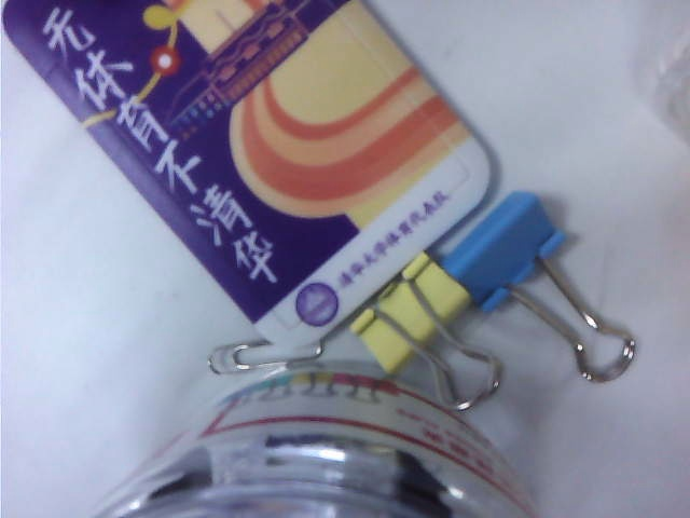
required lateral move for the yellow clip - Right.
